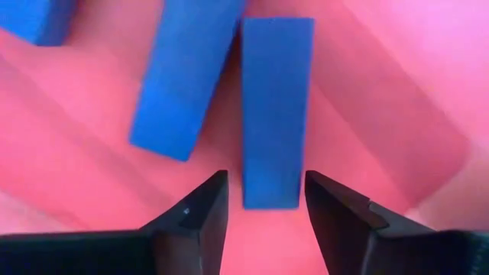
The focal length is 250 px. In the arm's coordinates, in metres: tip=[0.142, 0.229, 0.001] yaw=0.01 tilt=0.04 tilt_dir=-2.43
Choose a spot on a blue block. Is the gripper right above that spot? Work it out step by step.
Blue block: pixel (276, 107)
Spot straight below the gripper: (274, 179)
Gap right in the image ≈ -0.001 m
Gap up in the image ≈ 0.034 m
Image right, in the arm's axes = (cos(yaw), sin(yaw)) = (cos(0.01), sin(0.01)) = (1.000, 0.010)
Image up, in the arm's axes = (-sin(yaw), cos(yaw)) = (-0.010, 1.000)
Move = gap right × image right + gap up × image up = -0.001 × (1.000, 0.010) + 0.034 × (-0.010, 1.000) = (-0.001, 0.034) m
New position = tip + move = (0.142, 0.229) + (-0.001, 0.034) = (0.141, 0.263) m
Length of the move = √((-0.001)² + 0.034²) = 0.034 m
Lined up (within 0.02 m)? 0.034 ≥ 0.02, so no
